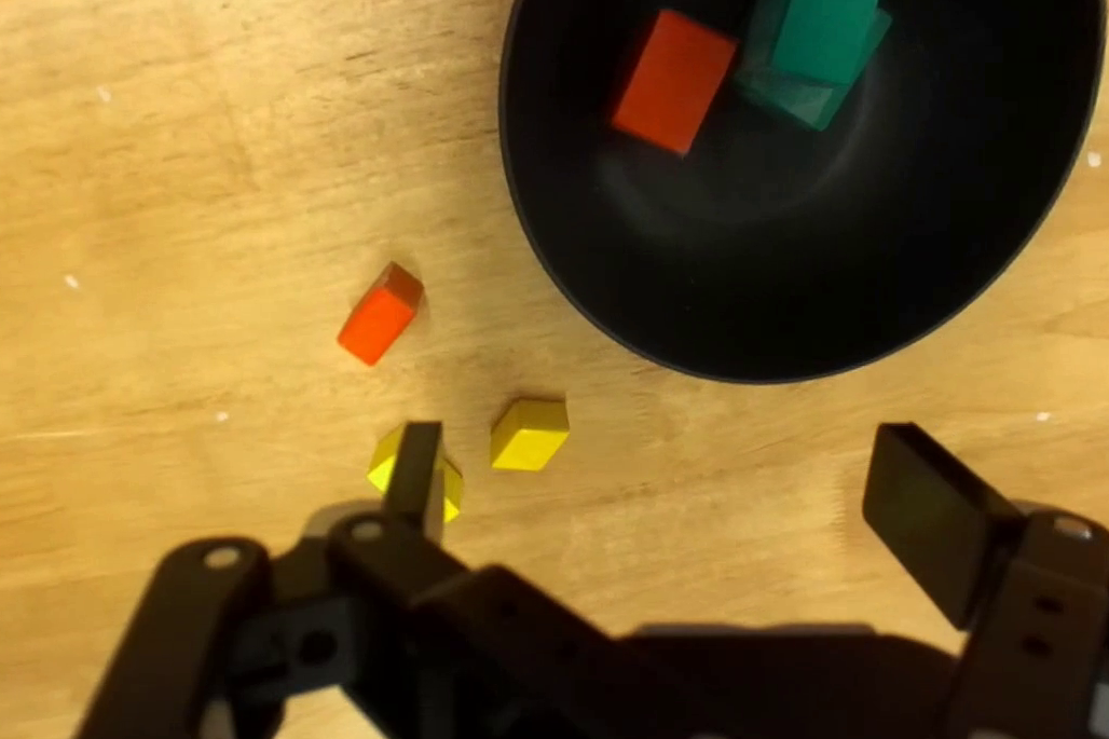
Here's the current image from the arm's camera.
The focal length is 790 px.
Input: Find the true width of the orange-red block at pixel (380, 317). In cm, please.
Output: 1.9cm.
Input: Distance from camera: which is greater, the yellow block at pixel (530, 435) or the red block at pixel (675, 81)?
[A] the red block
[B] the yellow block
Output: B
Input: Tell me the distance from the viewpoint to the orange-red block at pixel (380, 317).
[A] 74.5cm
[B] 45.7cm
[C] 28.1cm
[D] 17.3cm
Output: C
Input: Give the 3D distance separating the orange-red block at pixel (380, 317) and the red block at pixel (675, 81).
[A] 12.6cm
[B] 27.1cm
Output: A
